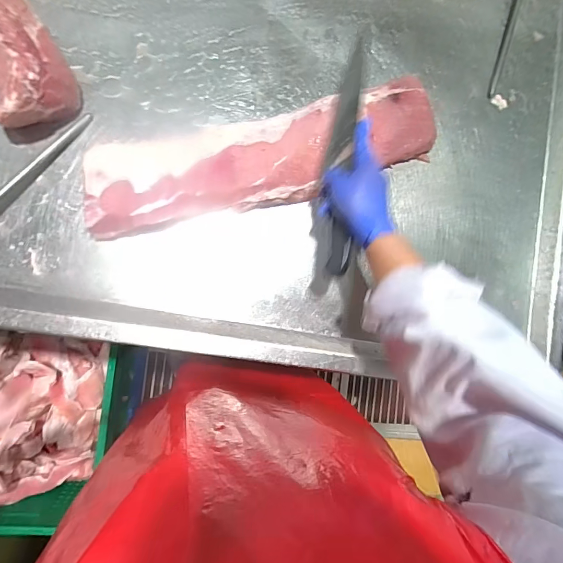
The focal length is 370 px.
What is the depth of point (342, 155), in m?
0.486
